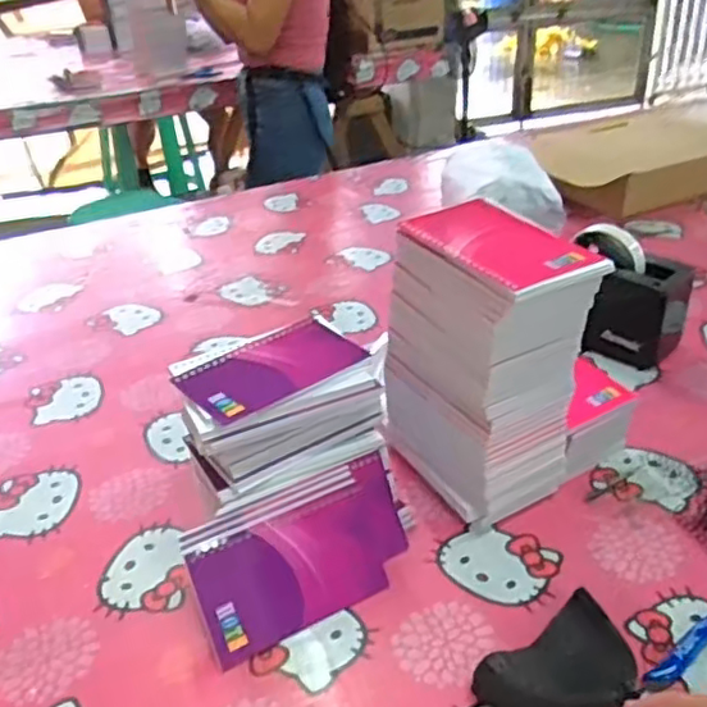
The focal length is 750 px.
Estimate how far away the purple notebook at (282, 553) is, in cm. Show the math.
Endpoints: (201, 615), (398, 515)
True size ≈ 15.3 cm
Size in pixels = √((398 - 201)² + (615 - 515)²) = 221 px
Distance from the camera = focal length × true size / size in pixels = 750 × 15.3 / 221 = 51.9 cm
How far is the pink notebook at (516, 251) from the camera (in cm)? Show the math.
Endpoints: (398, 228), (609, 264)
True size ≈ 14.8 cm
Size in pixels = √((609 - 398)² + (264 - 228)²) = 214 px
Distance from the camera = focal length × true size / size in pixels = 750 × 14.8 / 214 = 51.9 cm
